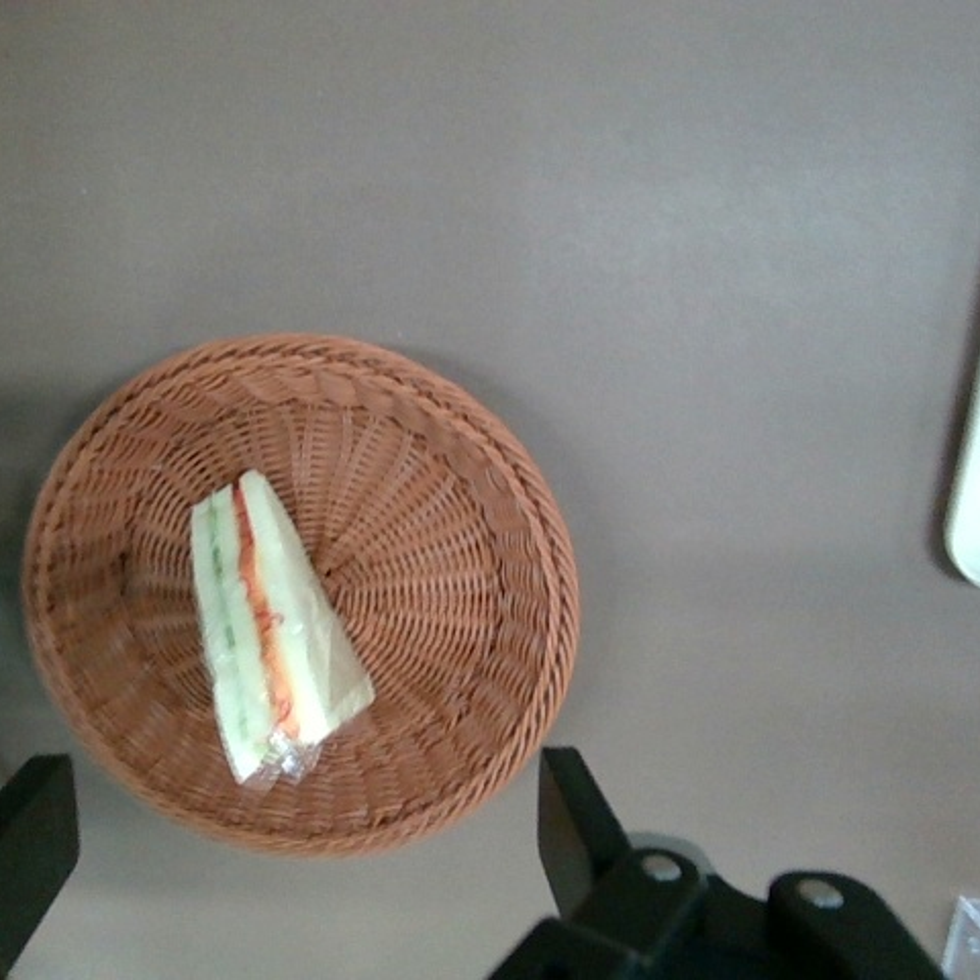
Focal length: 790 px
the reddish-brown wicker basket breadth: 28.9 centimetres
